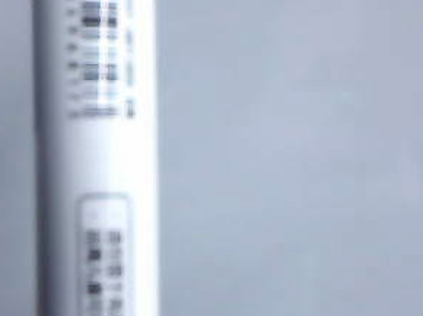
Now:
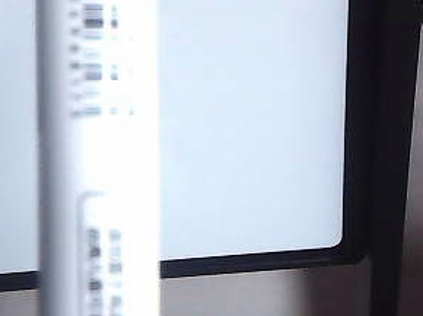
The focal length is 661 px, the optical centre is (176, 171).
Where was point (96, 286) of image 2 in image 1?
moved
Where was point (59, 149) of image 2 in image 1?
moved
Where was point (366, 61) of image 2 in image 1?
out of view
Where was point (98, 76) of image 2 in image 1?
moved
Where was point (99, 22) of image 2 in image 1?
moved
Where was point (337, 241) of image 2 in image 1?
out of view
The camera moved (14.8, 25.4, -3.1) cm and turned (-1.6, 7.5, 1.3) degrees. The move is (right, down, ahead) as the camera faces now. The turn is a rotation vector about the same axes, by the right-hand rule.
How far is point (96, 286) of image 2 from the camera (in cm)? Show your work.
Same point in image 1: it moved, so can't triangulate
Estimated depth ≈ 7.5 cm
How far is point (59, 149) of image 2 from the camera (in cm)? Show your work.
Same point in image 1: it moved, so can't triangulate
Estimated depth ≈ 7.5 cm
